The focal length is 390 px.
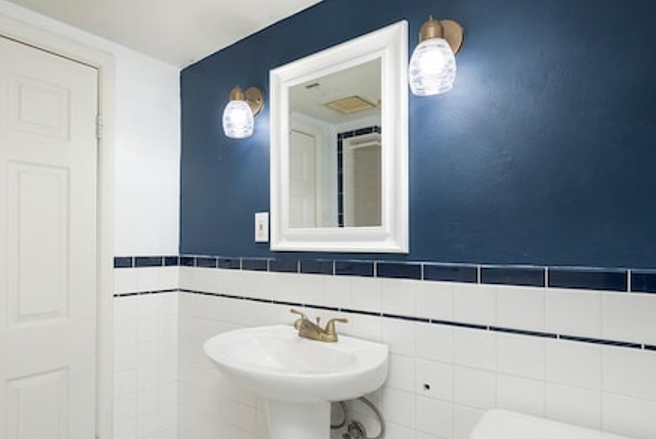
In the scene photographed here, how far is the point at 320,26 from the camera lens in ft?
5.11

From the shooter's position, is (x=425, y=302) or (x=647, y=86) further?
(x=425, y=302)

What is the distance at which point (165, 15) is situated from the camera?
157cm

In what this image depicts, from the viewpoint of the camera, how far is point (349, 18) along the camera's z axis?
1487 mm

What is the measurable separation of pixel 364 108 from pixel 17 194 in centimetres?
134

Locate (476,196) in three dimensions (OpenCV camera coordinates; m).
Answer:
(0.42, -0.06, 1.22)

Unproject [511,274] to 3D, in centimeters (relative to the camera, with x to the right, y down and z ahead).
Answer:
(50, 16, 116)

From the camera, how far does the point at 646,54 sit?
3.47 ft

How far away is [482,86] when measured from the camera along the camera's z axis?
4.04ft

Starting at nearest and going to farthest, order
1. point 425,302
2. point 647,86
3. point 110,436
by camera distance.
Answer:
point 647,86
point 425,302
point 110,436

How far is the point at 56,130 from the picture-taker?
149 cm

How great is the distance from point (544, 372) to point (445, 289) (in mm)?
322

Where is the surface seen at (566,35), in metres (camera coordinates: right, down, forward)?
(0.61, -0.48, 1.14)

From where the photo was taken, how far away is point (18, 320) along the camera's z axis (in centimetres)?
134

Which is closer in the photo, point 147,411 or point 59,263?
point 59,263

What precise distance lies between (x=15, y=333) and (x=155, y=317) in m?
0.59

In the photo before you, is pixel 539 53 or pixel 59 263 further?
pixel 59 263

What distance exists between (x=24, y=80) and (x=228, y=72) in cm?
83

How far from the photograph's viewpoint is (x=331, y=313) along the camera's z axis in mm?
1459

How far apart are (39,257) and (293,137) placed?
1.12m

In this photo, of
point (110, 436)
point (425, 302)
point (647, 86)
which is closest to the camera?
point (647, 86)

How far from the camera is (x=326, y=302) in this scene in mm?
1473

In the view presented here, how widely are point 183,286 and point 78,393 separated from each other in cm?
65
